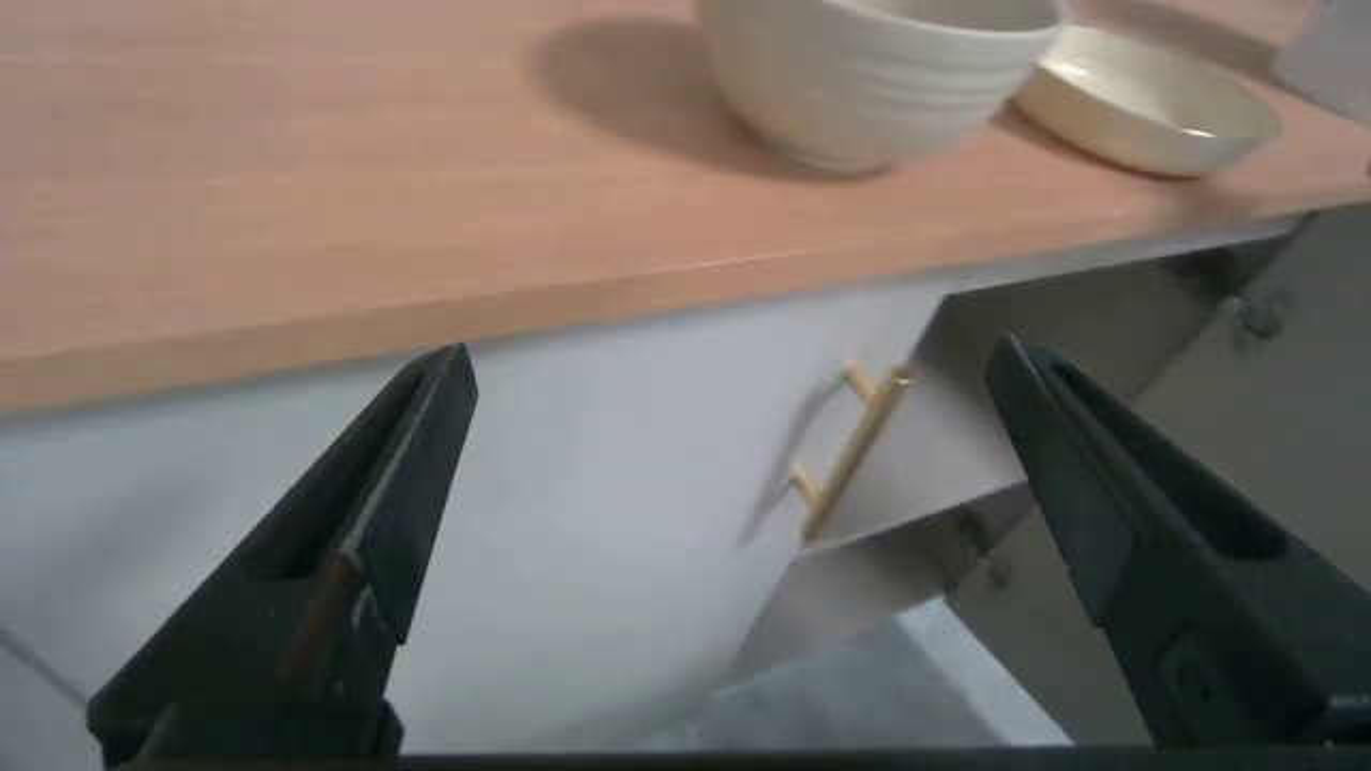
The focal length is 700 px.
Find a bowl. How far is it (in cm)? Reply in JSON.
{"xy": [864, 82], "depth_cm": 23.9}
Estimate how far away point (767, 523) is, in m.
0.472
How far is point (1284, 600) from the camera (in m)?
0.070
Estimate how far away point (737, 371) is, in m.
0.319
